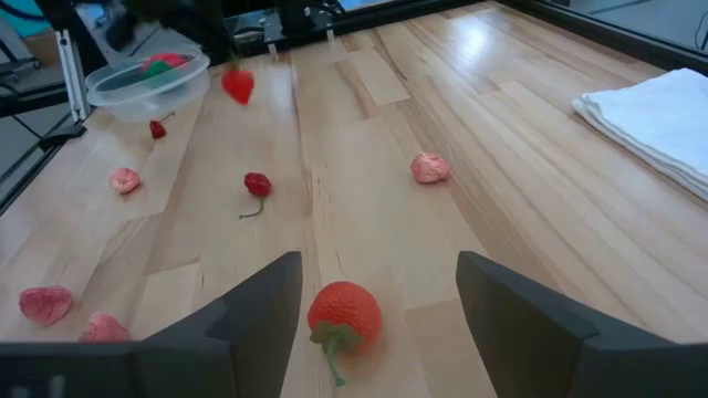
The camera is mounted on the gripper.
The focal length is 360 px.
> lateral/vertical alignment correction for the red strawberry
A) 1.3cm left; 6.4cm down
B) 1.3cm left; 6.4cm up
A
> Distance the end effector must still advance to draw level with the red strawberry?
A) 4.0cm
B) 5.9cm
B
